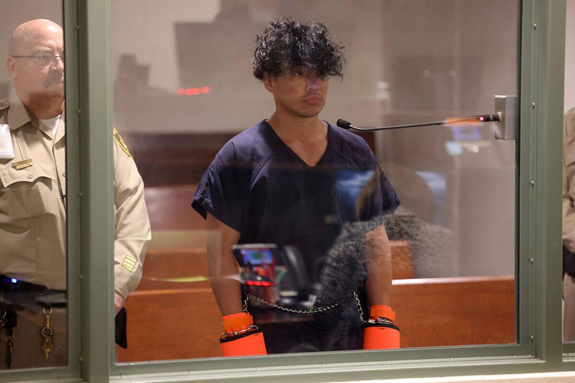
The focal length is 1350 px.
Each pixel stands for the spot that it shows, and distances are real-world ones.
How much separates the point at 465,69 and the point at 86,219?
140 cm

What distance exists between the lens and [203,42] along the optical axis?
13.2 feet

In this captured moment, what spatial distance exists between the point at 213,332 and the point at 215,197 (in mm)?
424

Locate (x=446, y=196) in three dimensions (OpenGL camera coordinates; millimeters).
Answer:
(525, -15, -4453)

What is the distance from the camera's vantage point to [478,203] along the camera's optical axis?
4.50 meters

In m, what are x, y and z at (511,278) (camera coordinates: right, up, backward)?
(0.74, -0.29, -4.42)

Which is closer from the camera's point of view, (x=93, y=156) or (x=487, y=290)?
(x=93, y=156)

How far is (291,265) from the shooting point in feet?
14.0

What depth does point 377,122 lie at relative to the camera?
4.28 metres

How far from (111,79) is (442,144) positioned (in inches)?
46.8

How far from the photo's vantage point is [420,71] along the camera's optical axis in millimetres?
4320

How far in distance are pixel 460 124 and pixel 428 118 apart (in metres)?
0.13

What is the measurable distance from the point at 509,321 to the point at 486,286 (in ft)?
0.48

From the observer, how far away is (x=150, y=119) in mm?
3982

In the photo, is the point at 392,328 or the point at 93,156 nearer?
the point at 93,156

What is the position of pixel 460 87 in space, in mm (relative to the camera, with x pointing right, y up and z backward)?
(564, 338, -4391)

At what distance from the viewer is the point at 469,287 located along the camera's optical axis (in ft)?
14.8

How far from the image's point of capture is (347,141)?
4289mm

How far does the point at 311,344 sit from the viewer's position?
430 centimetres

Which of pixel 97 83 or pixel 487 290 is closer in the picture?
pixel 97 83

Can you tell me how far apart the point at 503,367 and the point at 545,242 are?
0.41 meters
